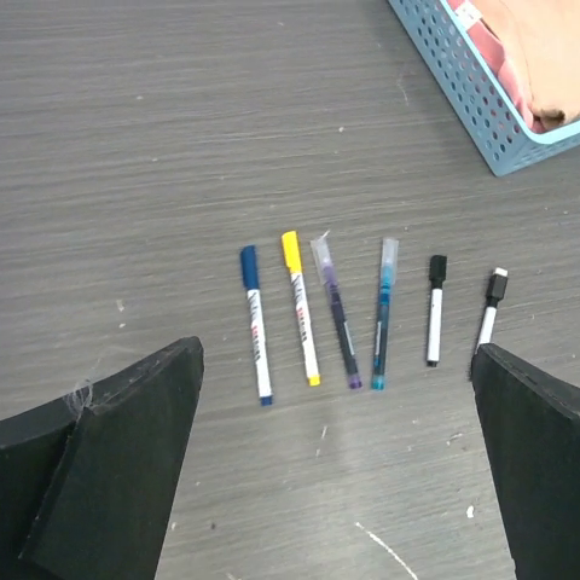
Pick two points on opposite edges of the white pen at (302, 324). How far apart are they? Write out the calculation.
True size ~ 13.9 cm
Edge pixels: (288, 232), (313, 386)
Size in pixels = sqrt((313 - 288)**2 + (386 - 232)**2) = 156 px
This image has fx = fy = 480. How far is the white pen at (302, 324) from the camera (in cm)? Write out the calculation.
Distance from the camera = focal length * true size / size in pixels = 480 * 13.9 / 156 = 42.8 cm
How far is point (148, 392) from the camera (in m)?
0.109
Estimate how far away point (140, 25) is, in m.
0.490
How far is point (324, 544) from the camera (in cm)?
37.0
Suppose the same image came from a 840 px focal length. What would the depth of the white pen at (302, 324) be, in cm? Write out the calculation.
Distance from the camera = focal length * true size / size in pixels = 840 * 13.9 / 156 = 74.8 cm
